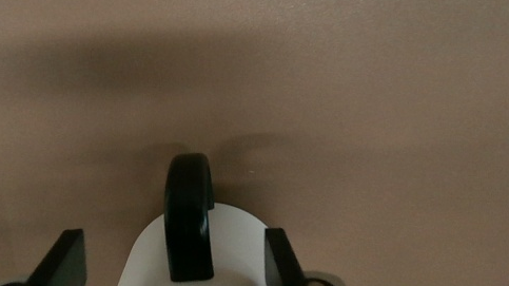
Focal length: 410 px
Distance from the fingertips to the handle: 2.7 cm.
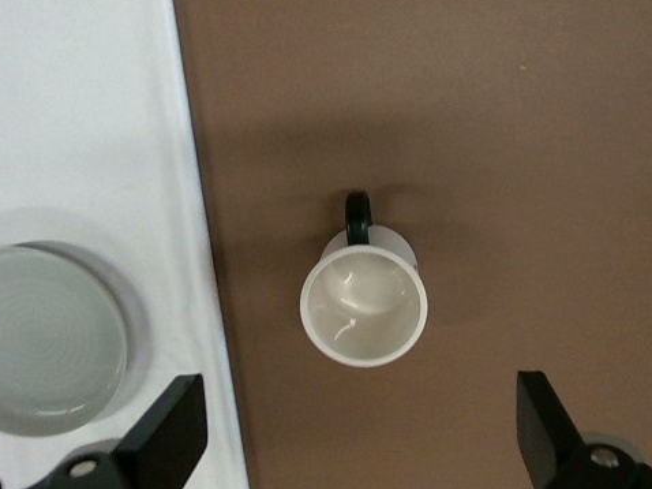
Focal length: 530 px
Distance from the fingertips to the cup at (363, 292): 31.8 cm.
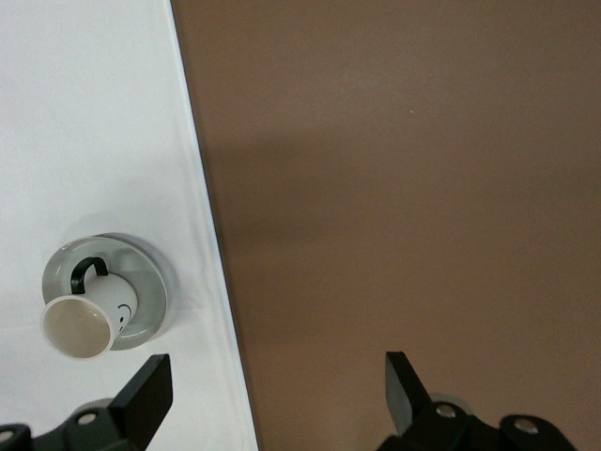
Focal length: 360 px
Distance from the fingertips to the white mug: 42.3 cm.
